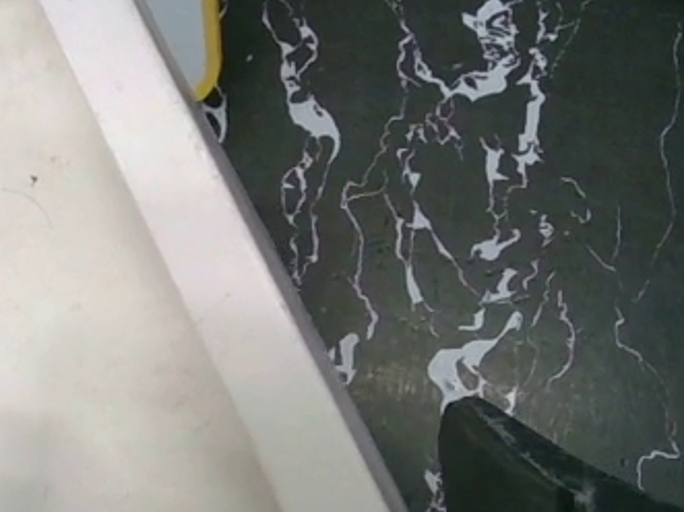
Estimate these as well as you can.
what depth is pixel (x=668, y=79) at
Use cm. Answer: about 43.0 cm
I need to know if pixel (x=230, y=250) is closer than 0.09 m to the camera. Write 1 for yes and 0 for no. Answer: 0
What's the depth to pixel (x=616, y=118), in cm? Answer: about 42.7 cm
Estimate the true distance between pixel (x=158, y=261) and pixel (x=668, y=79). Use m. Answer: about 0.337 m
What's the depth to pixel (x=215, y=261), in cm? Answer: about 12.9 cm
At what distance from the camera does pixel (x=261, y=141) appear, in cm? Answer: about 43.0 cm
